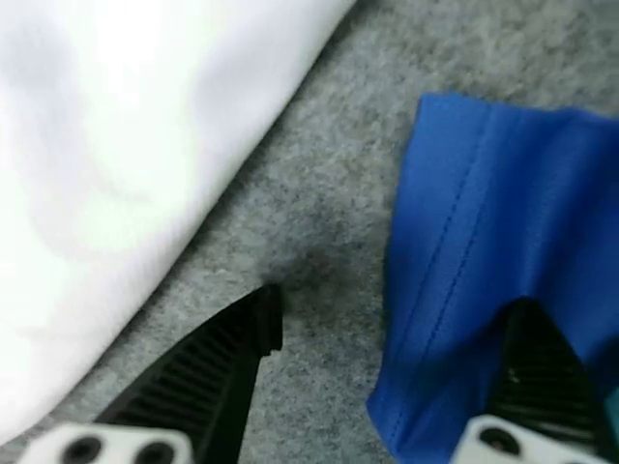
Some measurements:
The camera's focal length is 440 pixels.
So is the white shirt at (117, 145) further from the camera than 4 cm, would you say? yes
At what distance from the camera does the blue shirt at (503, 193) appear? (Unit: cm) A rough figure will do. approximately 10 cm
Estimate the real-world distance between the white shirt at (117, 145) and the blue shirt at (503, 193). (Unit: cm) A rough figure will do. approximately 9 cm
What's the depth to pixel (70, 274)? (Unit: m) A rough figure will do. approximately 0.11 m
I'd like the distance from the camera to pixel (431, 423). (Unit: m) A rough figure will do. approximately 0.13 m
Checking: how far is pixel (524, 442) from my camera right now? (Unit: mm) approximately 69 mm
